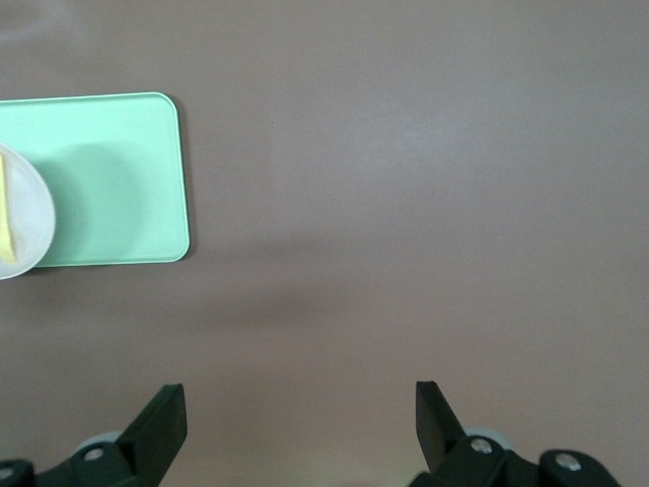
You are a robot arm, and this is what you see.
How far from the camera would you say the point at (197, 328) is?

The depth is 66.5 cm.

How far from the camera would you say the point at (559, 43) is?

The depth is 56.7 cm.

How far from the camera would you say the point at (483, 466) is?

The depth is 9.5 cm.

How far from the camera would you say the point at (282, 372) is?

The depth is 67.1 cm.

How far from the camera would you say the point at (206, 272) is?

The depth is 64.9 cm.

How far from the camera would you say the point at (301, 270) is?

The depth is 64.1 cm.

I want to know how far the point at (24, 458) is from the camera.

Approximately 72.1 cm.

